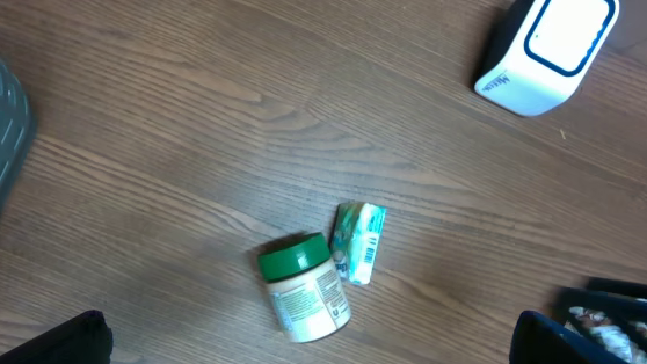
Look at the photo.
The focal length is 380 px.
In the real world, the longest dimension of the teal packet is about 7.2 cm.
